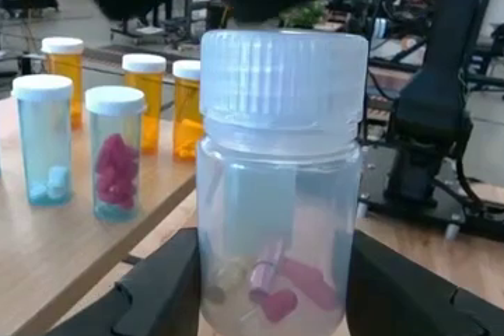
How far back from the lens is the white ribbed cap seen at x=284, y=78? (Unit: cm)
The white ribbed cap seen at x=284, y=78 sits about 8.0 centimetres away.
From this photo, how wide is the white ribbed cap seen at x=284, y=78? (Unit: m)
Approximately 0.017 metres.
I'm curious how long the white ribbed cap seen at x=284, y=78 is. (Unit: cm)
It comes to about 3.1 centimetres.
